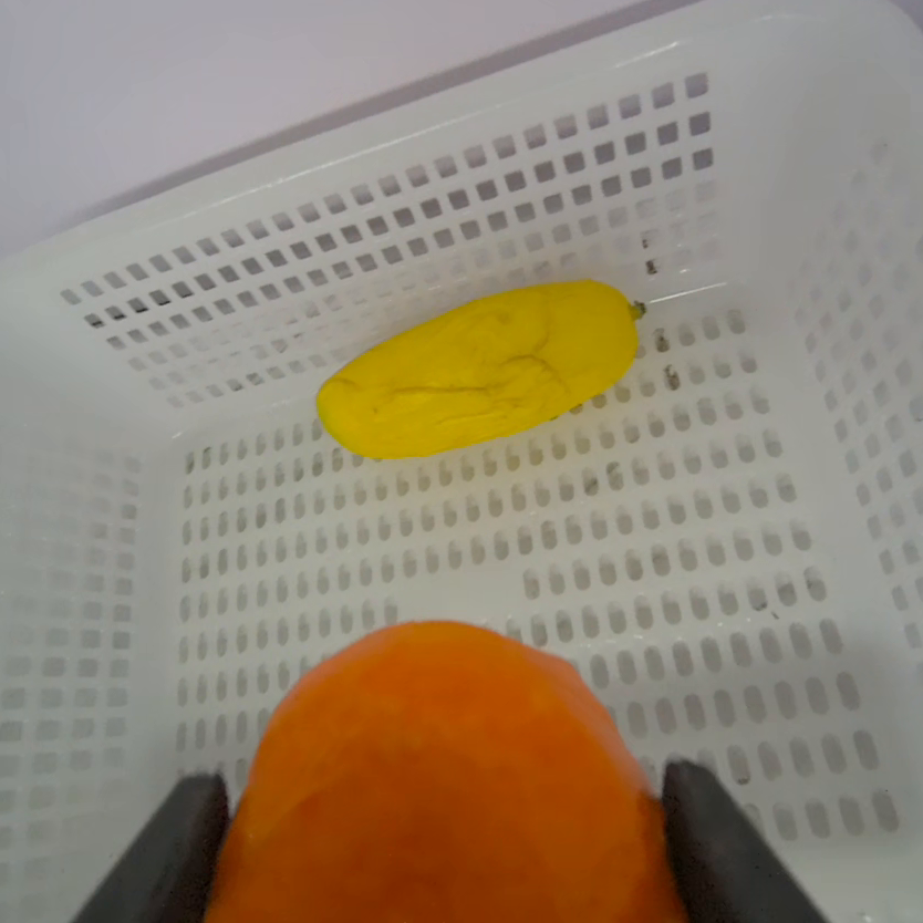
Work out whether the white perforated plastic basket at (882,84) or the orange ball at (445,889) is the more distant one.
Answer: white perforated plastic basket
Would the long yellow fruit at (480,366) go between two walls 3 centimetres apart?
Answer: nope
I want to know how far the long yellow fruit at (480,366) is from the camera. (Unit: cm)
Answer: 26.7
